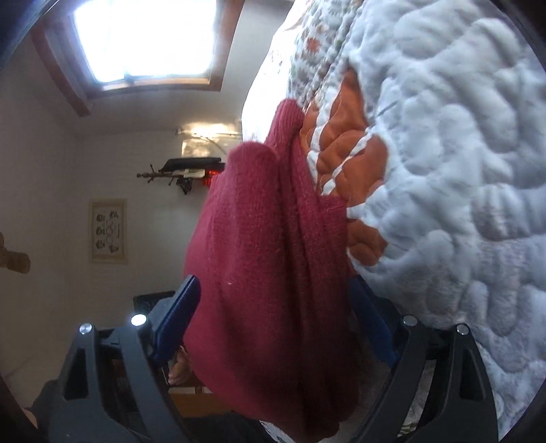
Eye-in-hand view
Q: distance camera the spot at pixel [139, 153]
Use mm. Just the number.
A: 2461
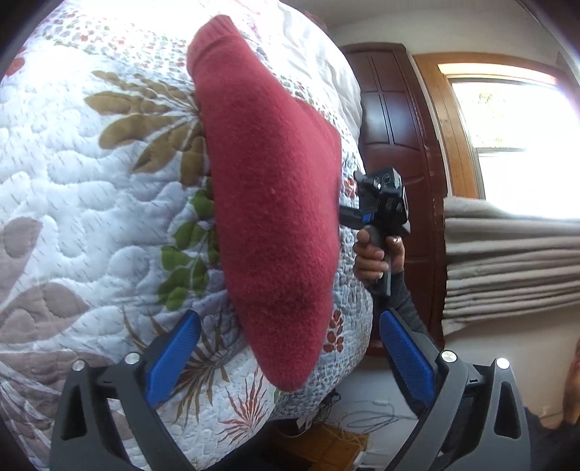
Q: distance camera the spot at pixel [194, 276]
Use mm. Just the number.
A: 135
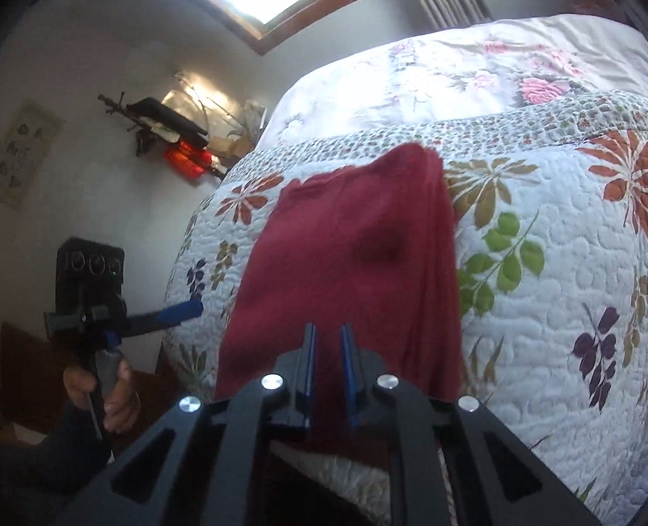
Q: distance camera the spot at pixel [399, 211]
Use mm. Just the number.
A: 183
